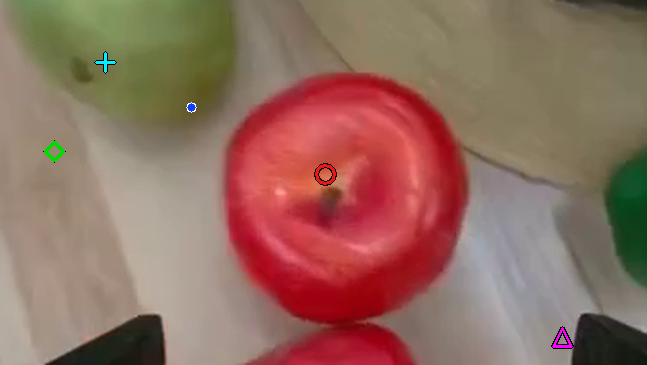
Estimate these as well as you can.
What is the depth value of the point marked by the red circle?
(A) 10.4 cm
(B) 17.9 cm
(B) 17.9 cm

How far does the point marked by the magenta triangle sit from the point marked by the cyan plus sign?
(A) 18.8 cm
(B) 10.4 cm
(A) 18.8 cm

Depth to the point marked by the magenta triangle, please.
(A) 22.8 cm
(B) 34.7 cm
(A) 22.8 cm

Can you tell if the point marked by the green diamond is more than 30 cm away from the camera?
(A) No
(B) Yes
(A) No

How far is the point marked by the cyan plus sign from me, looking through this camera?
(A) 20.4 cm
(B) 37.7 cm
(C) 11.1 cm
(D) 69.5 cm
(A) 20.4 cm

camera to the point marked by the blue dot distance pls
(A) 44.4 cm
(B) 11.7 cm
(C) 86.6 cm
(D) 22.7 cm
(D) 22.7 cm

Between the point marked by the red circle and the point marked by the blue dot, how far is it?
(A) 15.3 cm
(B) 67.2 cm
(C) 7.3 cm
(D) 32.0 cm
(C) 7.3 cm

